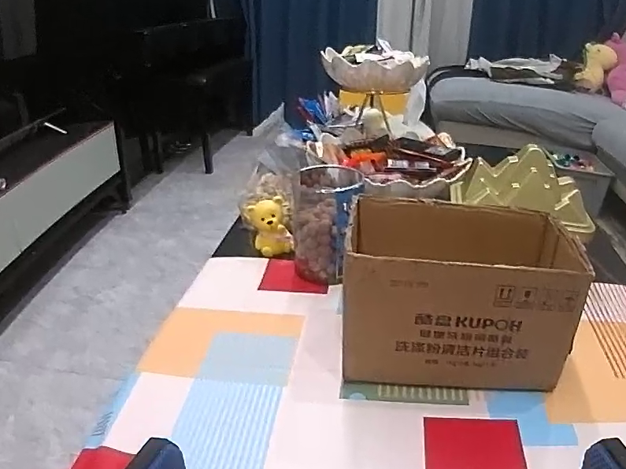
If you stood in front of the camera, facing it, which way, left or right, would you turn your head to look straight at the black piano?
Right.
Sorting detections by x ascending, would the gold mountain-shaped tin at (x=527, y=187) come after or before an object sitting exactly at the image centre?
After.
